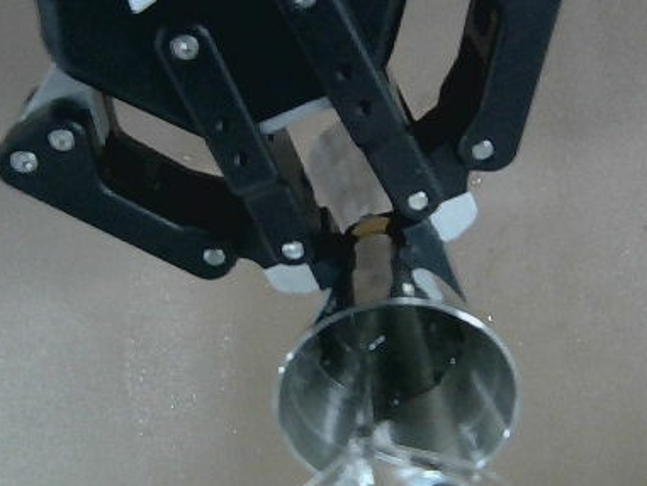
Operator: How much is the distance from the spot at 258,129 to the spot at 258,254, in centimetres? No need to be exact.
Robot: Close to 3 cm.
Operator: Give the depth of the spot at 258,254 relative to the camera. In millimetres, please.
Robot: The spot at 258,254 sits about 191 mm away.
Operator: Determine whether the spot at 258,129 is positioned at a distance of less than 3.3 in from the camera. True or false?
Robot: false
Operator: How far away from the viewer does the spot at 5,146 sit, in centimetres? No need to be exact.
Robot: The spot at 5,146 sits about 17 cm away.
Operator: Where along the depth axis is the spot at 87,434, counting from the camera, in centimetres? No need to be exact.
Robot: 38 cm or so.
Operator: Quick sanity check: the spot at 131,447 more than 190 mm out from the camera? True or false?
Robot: true
